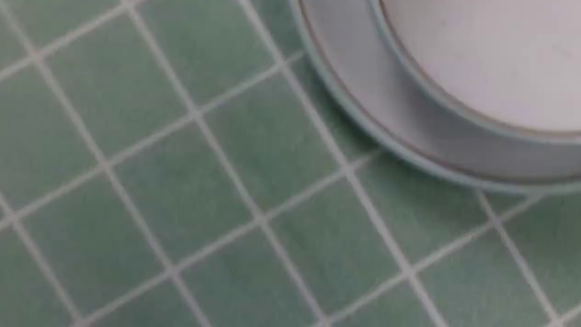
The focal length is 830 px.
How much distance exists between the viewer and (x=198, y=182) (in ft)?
1.026

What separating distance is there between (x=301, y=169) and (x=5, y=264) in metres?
0.115

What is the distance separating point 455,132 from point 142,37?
0.395ft

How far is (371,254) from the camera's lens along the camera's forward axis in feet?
1.053

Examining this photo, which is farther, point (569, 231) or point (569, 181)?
point (569, 231)

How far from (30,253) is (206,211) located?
6.7 cm

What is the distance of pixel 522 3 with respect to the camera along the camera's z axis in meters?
0.319

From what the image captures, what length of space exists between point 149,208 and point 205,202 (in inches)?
0.83

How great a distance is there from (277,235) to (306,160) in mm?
31

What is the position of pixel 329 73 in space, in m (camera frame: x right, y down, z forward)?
(0.014, -0.032, 0.298)

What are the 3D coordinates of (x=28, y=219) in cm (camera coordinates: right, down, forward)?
(-9.7, 2.1, 30.5)

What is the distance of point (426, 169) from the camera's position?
0.992 ft

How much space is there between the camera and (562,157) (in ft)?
1.022

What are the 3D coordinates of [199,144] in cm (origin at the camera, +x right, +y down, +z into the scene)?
(-3.4, -0.7, 31.3)

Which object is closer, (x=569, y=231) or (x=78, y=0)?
(x=78, y=0)

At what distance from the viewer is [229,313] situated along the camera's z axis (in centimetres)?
31.5

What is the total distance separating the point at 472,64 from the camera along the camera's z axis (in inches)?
11.98

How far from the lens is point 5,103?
304mm

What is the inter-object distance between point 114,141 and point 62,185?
25mm

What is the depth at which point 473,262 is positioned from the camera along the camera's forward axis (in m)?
0.326
